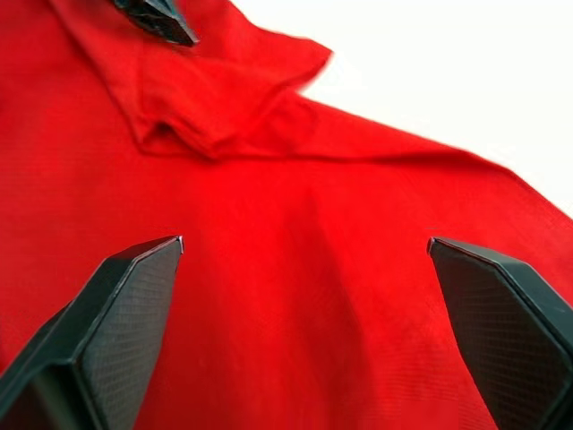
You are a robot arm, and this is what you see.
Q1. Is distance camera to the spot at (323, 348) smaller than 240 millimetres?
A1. yep

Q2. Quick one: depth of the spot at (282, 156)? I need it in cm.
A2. That's 18.2 centimetres.

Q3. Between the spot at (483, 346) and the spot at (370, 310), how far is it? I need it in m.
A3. 0.064 metres or so.

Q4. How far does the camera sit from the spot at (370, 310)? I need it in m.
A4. 0.137 metres, roughly.

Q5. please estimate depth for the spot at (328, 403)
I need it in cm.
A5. Maybe 12.0 centimetres.

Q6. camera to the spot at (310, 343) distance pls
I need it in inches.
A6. The camera is 5.1 inches from the spot at (310, 343).

